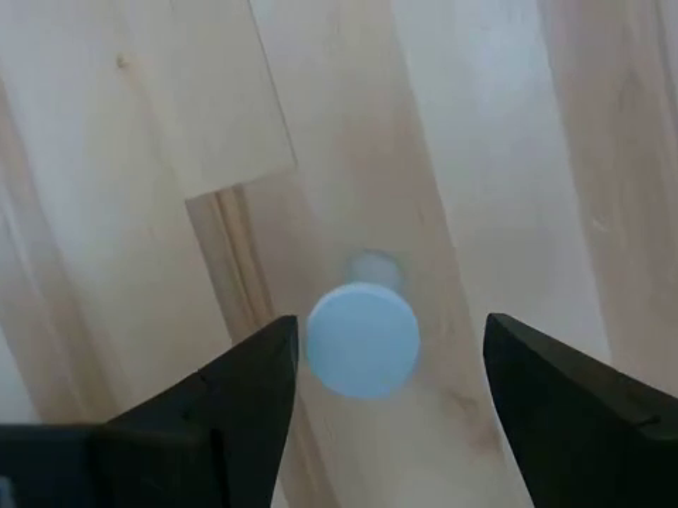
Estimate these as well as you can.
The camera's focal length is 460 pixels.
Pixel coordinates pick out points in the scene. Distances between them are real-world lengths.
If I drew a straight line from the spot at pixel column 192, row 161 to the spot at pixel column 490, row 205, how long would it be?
The distance is about 10.6 centimeters.

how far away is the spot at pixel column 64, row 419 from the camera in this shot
It's 19.1 centimeters away.

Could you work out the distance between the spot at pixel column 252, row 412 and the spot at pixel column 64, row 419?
Close to 16.2 centimeters.

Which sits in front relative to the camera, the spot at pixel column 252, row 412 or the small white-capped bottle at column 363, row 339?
The nearer one is the spot at pixel column 252, row 412.

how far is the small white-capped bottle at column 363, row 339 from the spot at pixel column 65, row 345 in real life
Estimated: 14.1 centimeters.

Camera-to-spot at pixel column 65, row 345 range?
18.4 centimeters or so.

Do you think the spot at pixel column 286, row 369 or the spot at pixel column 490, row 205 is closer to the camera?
The nearer one is the spot at pixel column 286, row 369.

